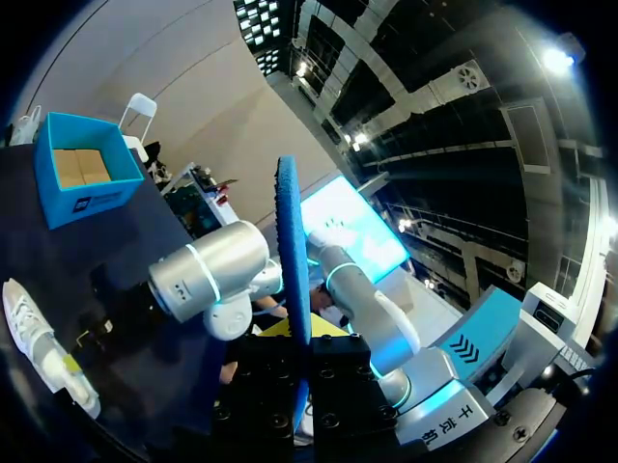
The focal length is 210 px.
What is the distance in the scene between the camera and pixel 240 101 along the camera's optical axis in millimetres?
2065

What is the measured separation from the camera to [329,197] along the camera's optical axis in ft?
6.41

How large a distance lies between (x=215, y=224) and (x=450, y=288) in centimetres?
728.4

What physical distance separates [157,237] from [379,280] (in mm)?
1575

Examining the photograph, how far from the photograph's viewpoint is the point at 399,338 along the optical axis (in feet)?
0.84

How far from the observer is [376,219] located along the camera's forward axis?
1.75m

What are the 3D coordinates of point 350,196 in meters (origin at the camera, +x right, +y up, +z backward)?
(0.406, 0.378, -1.887)

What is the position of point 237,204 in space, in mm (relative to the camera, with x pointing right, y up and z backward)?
(-802, 356, -2224)

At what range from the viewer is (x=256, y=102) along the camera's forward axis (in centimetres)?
208.1

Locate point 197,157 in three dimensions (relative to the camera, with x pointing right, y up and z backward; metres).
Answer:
(-1.362, 0.975, -2.141)

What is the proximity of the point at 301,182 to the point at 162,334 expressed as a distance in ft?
6.64

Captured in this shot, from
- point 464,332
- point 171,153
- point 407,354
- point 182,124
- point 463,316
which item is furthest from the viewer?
point 171,153

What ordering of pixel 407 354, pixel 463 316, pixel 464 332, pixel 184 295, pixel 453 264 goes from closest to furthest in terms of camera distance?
pixel 184 295 → pixel 407 354 → pixel 464 332 → pixel 463 316 → pixel 453 264

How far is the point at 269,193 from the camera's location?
7.288 feet

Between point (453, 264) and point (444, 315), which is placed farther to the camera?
point (453, 264)

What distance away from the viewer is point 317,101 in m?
5.71

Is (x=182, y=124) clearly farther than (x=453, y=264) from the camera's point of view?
No

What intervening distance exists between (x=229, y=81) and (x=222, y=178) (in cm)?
123.5

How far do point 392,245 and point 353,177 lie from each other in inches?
229.87

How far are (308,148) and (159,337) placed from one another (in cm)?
221.8

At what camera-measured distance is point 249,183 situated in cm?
220.6

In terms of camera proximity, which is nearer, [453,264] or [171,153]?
[171,153]

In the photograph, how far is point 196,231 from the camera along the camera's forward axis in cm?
165.9
